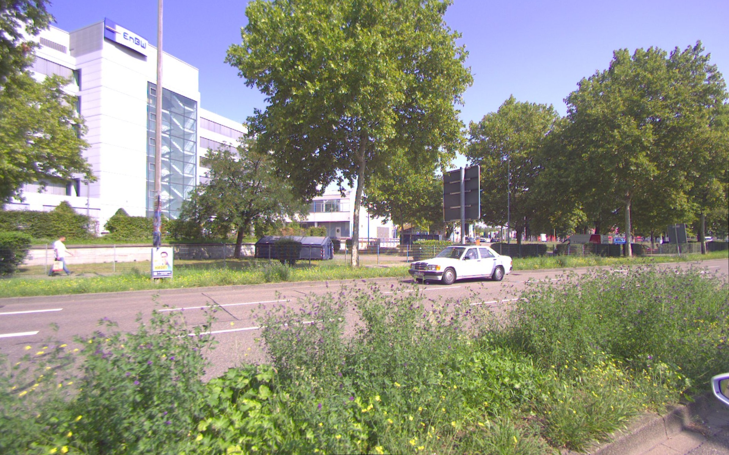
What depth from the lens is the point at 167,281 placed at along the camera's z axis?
37.0 ft

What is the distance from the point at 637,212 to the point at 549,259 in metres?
29.2

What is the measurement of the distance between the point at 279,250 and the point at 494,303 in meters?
16.9

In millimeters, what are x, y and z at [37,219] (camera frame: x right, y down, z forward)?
(-19716, -605, 22353)

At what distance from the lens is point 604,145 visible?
2553cm

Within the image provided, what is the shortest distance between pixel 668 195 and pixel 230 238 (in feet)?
127

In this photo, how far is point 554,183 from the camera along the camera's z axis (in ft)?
93.3

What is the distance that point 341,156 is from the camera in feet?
59.2

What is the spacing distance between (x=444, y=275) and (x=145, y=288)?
9488 millimetres

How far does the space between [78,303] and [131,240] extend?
842 inches

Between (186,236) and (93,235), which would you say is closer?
(93,235)

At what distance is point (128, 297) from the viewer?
9549mm

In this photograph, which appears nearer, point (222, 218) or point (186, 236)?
point (222, 218)

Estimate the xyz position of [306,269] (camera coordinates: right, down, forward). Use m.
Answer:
(-2.22, 1.36, 13.65)

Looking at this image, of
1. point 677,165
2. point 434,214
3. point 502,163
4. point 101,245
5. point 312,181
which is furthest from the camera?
point 434,214

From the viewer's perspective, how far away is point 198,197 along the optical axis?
1065 inches

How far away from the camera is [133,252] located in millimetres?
26675

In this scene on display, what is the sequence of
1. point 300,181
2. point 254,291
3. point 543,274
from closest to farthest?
point 254,291
point 543,274
point 300,181

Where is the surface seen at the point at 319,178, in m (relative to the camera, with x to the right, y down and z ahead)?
(-2.58, -2.73, 20.34)

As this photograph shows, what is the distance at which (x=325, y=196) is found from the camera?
78.5 m

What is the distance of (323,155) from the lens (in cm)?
1990

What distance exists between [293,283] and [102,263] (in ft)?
49.7
